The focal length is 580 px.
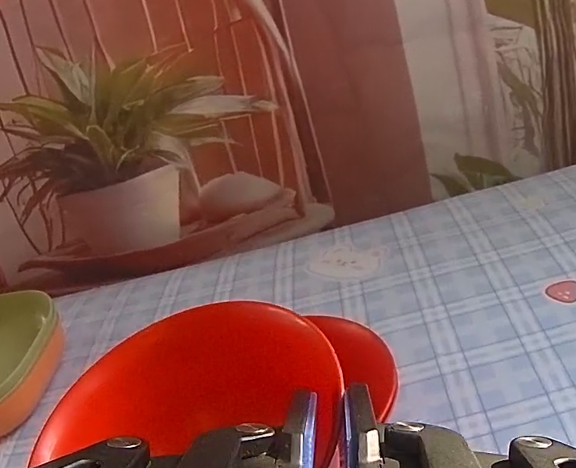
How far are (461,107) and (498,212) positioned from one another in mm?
175

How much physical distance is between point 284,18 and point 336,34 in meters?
0.054

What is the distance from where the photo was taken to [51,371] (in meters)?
0.426

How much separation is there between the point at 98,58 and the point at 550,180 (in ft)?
1.503

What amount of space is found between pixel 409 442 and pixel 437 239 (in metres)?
0.384

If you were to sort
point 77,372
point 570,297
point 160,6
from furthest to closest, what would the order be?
1. point 160,6
2. point 77,372
3. point 570,297

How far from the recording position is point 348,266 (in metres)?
0.467

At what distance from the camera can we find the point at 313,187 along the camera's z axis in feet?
2.131

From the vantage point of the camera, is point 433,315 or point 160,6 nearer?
point 433,315

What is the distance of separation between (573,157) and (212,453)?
0.654 m

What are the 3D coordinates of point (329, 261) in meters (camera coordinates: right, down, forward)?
(0.034, 0.023, 0.480)

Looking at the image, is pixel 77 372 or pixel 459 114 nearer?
pixel 77 372

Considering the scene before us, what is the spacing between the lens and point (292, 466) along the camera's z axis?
90 mm

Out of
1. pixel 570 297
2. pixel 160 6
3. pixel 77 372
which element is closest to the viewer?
pixel 570 297

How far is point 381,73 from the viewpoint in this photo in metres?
0.587

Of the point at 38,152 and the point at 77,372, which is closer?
the point at 77,372

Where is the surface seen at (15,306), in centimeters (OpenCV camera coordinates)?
(-23.9, 6.0, 47.4)

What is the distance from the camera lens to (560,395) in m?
0.281

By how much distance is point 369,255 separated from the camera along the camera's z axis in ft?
1.548

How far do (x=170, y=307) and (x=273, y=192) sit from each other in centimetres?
20.8

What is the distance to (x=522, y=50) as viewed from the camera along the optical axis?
0.569 meters

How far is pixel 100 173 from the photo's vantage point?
2.040 feet

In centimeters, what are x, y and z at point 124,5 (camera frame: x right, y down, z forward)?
(-16.5, -22.8, 54.1)
